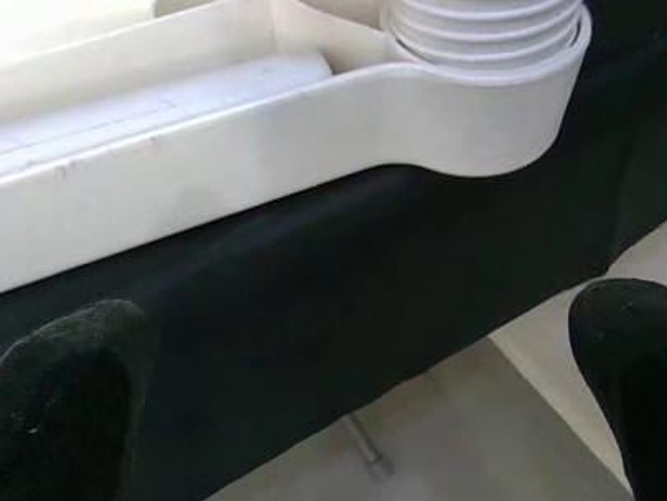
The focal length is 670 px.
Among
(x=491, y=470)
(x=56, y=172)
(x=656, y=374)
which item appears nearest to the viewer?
(x=656, y=374)

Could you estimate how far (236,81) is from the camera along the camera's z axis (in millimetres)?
181

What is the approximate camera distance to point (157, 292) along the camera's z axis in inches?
6.90

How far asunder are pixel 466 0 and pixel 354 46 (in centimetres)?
3.9

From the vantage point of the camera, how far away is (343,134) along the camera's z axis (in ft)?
0.61

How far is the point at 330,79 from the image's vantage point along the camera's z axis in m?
0.17

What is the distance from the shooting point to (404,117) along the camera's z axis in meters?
0.18

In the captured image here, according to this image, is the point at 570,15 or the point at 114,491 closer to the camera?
the point at 114,491

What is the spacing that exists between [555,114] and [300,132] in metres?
0.07

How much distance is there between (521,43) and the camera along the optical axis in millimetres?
164

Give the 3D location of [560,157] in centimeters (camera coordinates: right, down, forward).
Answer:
(7.5, -3.1, 22.1)

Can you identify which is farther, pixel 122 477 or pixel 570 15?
pixel 570 15

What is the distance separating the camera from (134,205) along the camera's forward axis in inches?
6.90

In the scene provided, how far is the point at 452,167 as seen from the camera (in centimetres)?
20.3

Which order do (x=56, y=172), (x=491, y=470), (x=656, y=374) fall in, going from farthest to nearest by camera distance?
(x=491, y=470) > (x=56, y=172) > (x=656, y=374)

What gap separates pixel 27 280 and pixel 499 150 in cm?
13.6

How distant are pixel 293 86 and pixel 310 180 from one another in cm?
3.0

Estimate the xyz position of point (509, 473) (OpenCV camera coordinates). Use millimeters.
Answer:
(221, 279, 846)

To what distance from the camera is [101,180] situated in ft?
0.55

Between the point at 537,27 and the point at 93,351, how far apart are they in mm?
132

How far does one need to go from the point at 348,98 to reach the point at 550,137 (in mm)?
68

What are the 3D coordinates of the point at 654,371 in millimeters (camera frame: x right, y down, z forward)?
(38, 14, 80)
